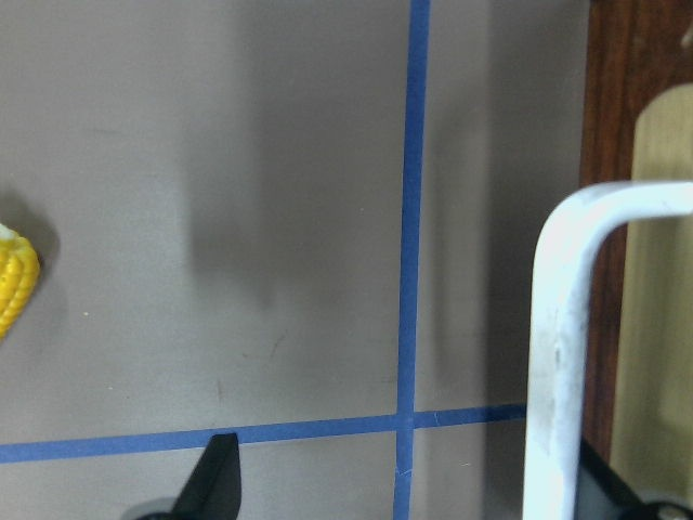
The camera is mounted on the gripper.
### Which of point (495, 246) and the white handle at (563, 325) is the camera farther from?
point (495, 246)

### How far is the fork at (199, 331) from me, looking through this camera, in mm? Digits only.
Fork not visible

